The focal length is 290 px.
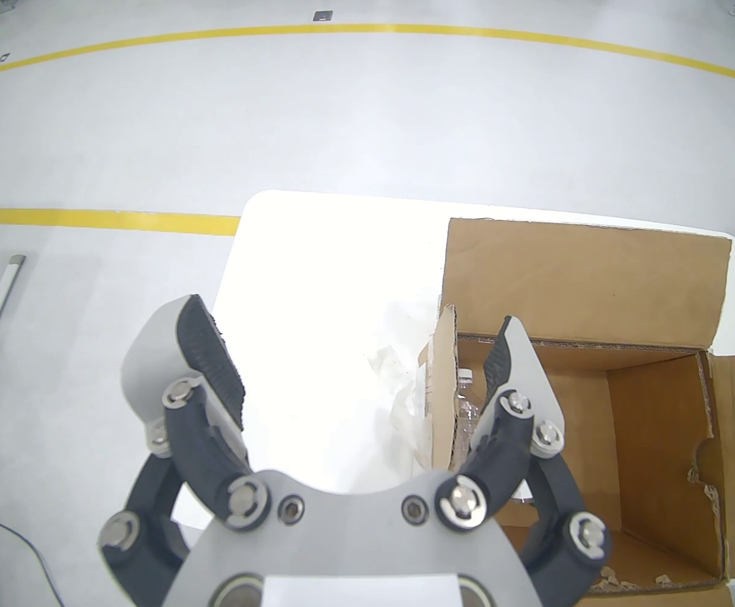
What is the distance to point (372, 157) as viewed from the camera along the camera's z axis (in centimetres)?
134.9

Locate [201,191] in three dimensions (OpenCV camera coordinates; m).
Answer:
(-0.779, -0.528, 1.316)

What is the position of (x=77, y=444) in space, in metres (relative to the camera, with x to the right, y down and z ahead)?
(-1.092, 0.529, 0.980)

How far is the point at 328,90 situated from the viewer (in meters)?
1.492

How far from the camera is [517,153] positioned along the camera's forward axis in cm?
134.2

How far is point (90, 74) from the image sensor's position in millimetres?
1639

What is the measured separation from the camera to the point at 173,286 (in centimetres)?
117.0

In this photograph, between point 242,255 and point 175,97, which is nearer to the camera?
point 242,255

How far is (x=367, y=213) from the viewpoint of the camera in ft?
1.822

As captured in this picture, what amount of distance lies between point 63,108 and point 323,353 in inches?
96.88

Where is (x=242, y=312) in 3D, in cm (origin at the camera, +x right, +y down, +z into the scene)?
(-21.9, 1.5, 50.1)

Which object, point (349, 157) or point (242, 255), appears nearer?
point (242, 255)

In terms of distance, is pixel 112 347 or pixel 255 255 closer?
pixel 255 255

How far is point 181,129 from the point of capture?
1.443 metres

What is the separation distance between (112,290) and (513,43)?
7.991ft

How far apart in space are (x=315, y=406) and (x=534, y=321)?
12.82 inches

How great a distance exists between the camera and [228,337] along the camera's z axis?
487 millimetres

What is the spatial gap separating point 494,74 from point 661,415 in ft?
5.925

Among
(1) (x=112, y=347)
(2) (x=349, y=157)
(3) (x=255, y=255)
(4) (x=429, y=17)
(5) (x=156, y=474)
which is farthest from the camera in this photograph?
(4) (x=429, y=17)

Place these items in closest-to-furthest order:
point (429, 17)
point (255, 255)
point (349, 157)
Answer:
point (255, 255) → point (349, 157) → point (429, 17)

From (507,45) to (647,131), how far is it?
0.878 metres

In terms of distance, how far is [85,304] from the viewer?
3.781 feet

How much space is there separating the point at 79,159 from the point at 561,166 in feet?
8.054
